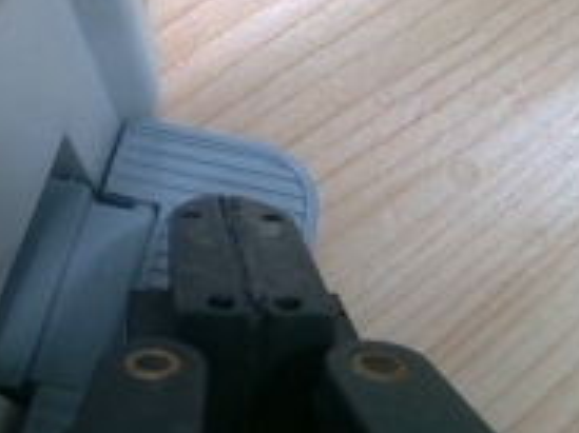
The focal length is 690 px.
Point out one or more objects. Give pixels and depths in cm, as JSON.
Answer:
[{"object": "grey pedal", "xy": [213, 162], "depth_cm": 12.7}]

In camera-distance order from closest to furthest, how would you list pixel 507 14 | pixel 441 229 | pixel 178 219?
pixel 178 219, pixel 441 229, pixel 507 14

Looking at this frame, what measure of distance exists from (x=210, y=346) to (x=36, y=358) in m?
0.04

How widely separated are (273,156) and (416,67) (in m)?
0.04

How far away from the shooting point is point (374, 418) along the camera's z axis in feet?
0.21

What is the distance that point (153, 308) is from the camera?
8.5cm

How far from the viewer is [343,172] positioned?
141mm

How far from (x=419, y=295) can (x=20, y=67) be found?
81 mm

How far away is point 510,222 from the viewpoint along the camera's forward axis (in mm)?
136

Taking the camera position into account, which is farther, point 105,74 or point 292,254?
point 105,74

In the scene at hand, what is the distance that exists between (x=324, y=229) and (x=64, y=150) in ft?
0.17

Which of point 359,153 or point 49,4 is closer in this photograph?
point 49,4

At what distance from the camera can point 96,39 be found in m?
0.10

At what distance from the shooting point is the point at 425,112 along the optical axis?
0.15 m

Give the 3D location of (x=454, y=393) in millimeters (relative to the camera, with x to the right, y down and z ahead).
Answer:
(15, 17, 71)

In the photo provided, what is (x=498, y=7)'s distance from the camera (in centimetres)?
15.7

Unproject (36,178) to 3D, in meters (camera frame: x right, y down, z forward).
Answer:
(-0.038, -0.006, 0.100)

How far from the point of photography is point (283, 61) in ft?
0.50
